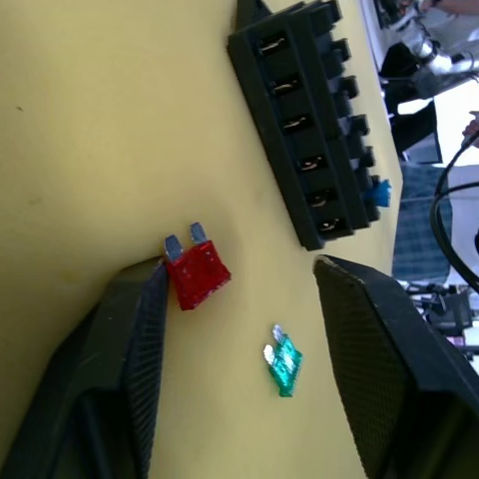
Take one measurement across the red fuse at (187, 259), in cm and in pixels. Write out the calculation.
Real span ~ 1.8 cm
Edge pixels: (173, 235), (208, 295)
Span in the image = sqrt((208 - 173)**2 + (295 - 235)**2) = 69 px
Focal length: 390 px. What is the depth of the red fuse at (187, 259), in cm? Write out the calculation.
Distance = focal length * real span / span in the image = 390 * 1.8 / 69 = 10.2 cm
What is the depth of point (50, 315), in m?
0.073
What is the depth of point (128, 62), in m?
0.099
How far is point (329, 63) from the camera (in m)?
0.145
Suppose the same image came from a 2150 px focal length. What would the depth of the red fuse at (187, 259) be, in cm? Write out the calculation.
Distance = focal length * real span / span in the image = 2150 * 1.8 / 69 = 56.1 cm
